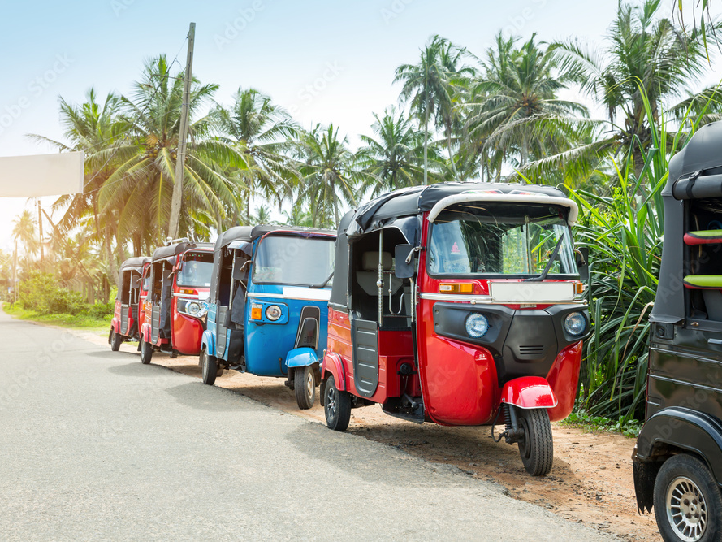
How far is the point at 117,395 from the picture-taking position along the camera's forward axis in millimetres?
9787

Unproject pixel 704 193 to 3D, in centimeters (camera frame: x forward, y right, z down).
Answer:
(361, 180, -40)

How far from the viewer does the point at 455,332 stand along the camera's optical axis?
229 inches

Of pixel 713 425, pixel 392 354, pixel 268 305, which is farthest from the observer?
pixel 268 305

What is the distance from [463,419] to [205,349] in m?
6.71

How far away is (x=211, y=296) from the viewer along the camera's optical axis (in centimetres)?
1167

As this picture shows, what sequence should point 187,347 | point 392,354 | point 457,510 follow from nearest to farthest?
1. point 457,510
2. point 392,354
3. point 187,347

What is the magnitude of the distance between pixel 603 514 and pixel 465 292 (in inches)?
79.3

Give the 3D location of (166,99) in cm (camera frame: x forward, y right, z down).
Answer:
(2884, -829, -732)

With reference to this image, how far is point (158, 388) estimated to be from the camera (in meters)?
10.7

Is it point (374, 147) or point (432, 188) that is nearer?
point (432, 188)

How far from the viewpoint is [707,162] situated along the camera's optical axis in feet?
12.2

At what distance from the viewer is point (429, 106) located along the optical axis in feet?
149

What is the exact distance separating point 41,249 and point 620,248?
54937 mm

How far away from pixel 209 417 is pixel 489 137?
1181 inches

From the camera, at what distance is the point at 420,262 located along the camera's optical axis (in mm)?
6172

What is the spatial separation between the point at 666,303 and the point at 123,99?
28170mm

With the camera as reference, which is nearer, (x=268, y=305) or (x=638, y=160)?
(x=268, y=305)

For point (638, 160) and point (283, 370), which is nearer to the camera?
point (283, 370)

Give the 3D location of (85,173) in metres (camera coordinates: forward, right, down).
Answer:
(30.98, -12.67, -4.48)

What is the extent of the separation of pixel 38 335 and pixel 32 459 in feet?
70.9

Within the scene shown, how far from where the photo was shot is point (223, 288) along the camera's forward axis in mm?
11763

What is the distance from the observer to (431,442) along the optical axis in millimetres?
7244
